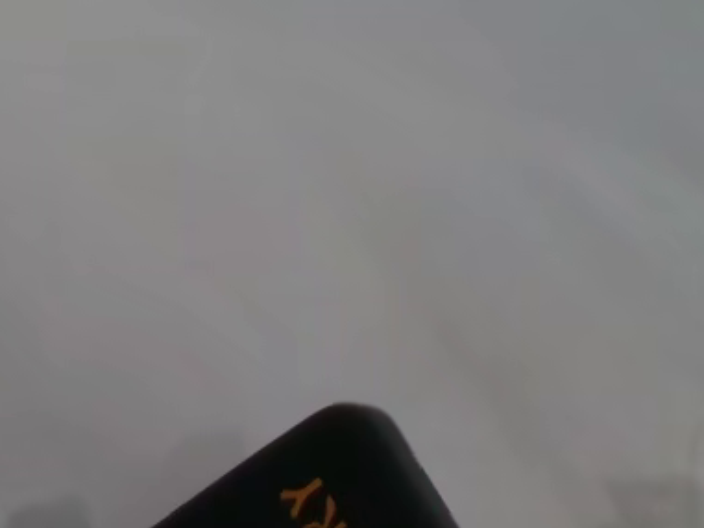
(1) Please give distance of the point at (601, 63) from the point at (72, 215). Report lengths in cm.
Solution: 39.4
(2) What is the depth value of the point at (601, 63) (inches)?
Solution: 24.5
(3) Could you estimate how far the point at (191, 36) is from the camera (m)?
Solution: 0.399
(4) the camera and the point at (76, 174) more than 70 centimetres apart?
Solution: No.
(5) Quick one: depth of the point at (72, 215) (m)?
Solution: 0.306
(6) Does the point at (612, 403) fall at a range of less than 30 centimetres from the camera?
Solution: No.
